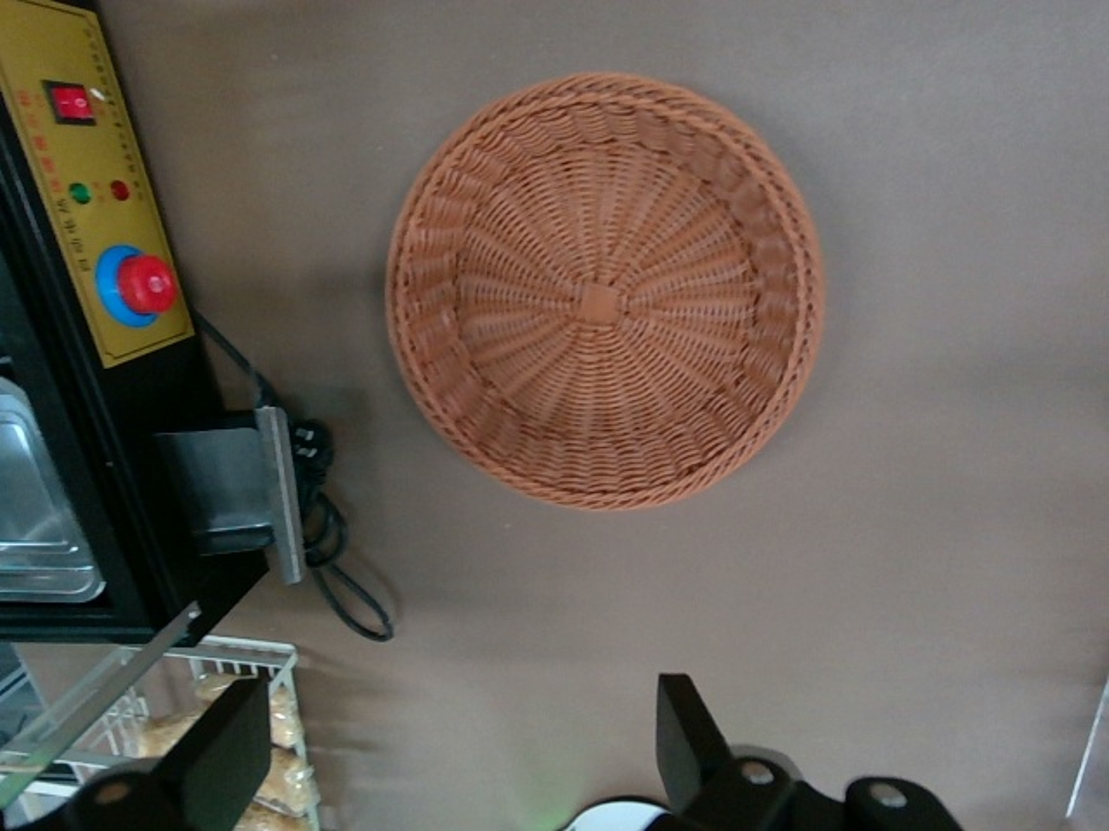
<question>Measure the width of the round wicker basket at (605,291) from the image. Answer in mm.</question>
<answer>roughly 289 mm</answer>
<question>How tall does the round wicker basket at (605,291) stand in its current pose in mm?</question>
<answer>Its top is 59 mm up.</answer>
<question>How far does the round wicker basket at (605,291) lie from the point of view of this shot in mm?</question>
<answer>Depth: 491 mm.</answer>
